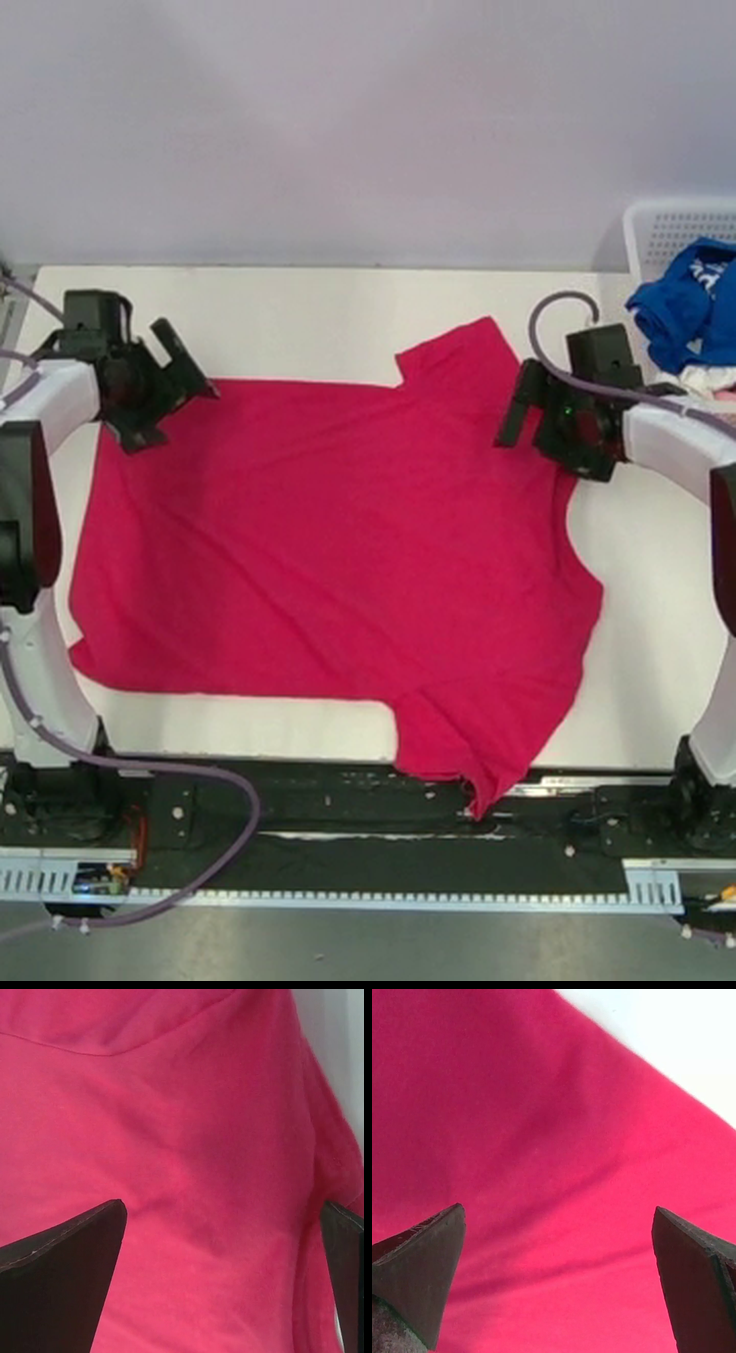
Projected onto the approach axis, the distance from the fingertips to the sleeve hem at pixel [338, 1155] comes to 1.2 centimeters.
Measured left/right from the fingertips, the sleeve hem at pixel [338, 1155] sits 5.1 centimeters right.
